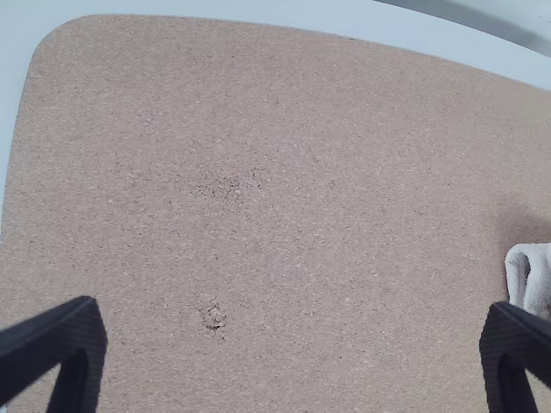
Give me the direct distance from point <53, 68> to the towel at <535, 274>. Measure in centimeters.
34.4 centimetres
Which has the larger depth value, the towel at <535, 274> or point <68, 317>?
the towel at <535, 274>
does point <436, 113> sit further than 70 centimetres away from the lens
no
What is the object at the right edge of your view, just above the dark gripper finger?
It looks like a piece of folded, pale grey or white cloth.
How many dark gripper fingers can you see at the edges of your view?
Two.
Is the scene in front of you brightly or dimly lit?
Brightly and fairly evenly lit.
